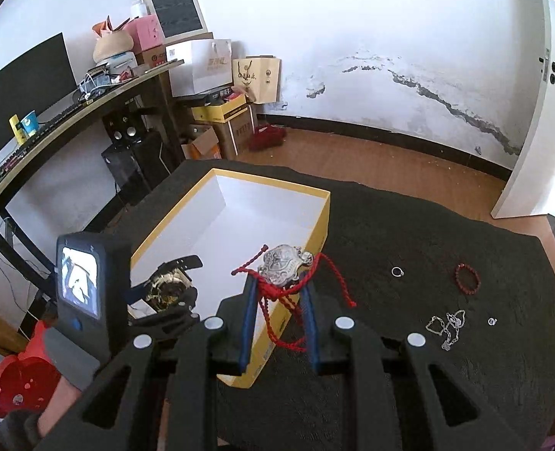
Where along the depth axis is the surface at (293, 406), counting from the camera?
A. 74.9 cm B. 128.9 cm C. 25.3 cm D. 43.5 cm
C
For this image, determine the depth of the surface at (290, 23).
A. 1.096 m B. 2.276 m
A
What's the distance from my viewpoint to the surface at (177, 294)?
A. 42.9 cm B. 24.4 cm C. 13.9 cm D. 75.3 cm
B
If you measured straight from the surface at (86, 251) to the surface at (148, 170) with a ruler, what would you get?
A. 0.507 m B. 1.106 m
B
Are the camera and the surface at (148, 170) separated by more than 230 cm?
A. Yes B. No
B
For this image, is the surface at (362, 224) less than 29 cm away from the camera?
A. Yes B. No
B
